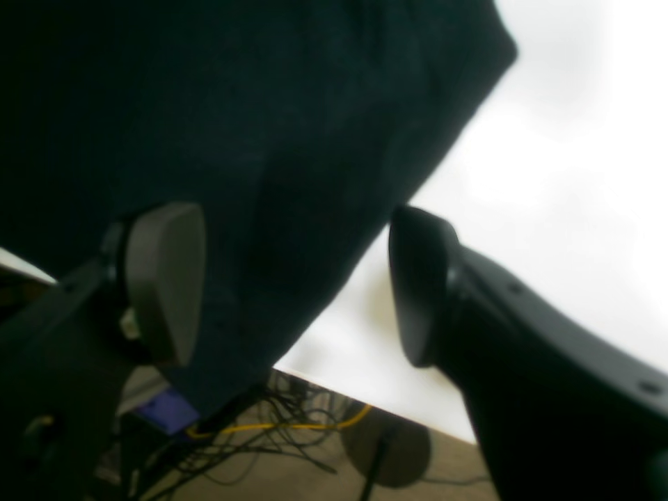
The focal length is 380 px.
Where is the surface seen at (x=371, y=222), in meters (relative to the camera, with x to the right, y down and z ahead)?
(0.014, -0.011, 0.154)

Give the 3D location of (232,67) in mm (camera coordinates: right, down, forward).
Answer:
(-44, -79, 161)

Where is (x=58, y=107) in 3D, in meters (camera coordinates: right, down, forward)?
(-0.139, -0.073, 0.179)

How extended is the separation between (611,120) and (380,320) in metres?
0.117

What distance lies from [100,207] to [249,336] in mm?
98

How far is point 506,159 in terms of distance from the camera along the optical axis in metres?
0.163

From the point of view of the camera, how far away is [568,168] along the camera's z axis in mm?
156

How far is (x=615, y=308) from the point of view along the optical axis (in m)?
0.156

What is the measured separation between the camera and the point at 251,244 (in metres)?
0.162

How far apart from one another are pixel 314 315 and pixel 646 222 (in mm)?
130

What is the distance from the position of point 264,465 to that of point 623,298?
1.140 metres

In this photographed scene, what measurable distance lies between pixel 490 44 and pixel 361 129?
0.208 feet

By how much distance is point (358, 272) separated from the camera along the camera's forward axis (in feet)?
0.538

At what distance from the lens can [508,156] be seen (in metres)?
0.162

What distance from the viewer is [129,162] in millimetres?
172

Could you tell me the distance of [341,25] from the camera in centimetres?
16.2

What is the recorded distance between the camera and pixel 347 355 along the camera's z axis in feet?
0.601
